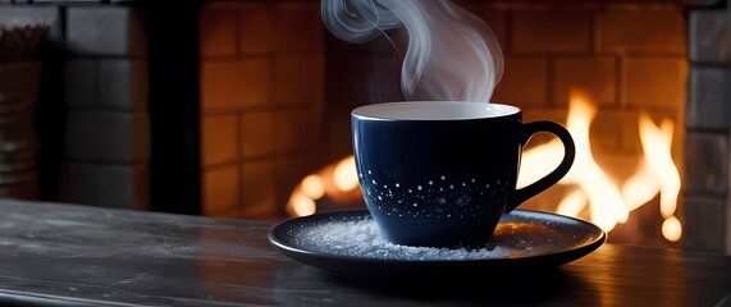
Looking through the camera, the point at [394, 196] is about 882mm away.
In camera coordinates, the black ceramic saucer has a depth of 842mm.
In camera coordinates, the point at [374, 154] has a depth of 879mm.
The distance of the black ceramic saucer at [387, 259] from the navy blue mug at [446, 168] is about 55mm.
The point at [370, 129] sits 877mm from the camera.
